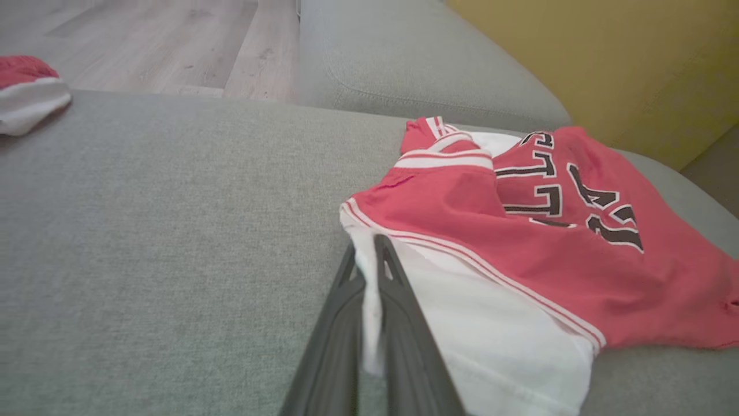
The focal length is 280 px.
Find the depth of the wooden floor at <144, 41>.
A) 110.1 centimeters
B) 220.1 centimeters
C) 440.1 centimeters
A) 110.1 centimeters
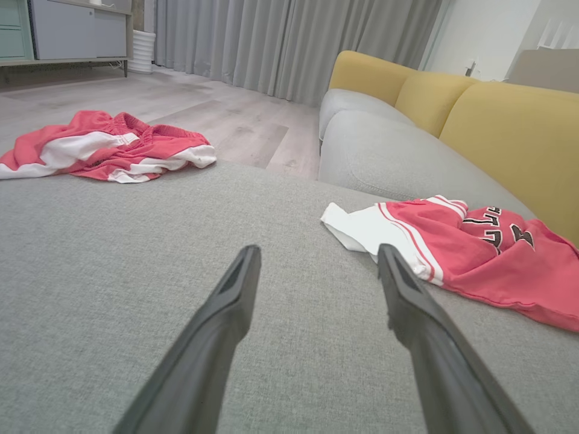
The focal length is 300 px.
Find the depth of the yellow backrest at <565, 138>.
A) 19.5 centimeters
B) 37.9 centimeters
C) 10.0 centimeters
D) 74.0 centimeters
D) 74.0 centimeters
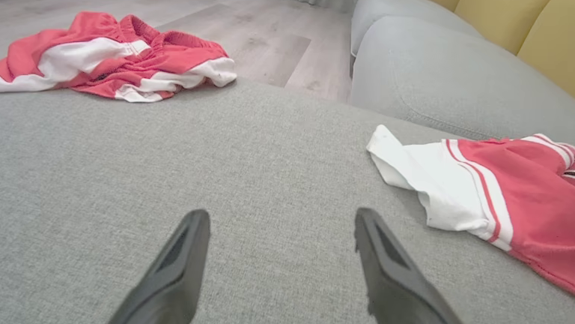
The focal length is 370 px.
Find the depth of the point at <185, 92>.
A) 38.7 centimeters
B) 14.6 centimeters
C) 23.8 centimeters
A) 38.7 centimeters
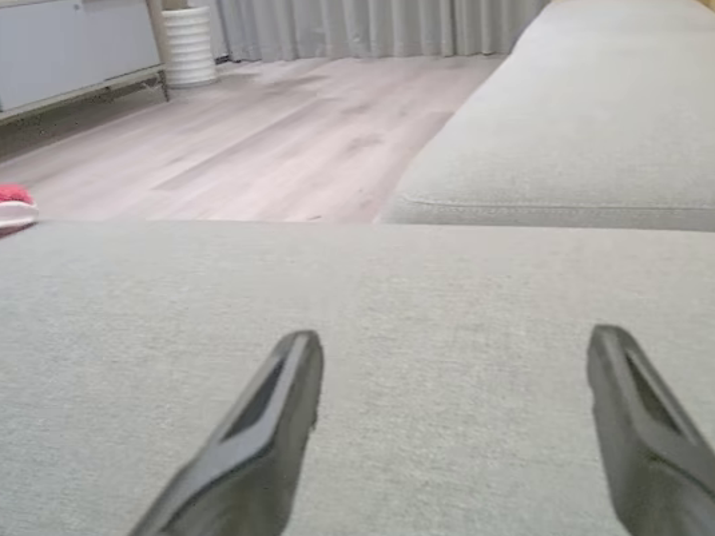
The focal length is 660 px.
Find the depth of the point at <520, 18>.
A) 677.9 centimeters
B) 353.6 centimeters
B) 353.6 centimeters
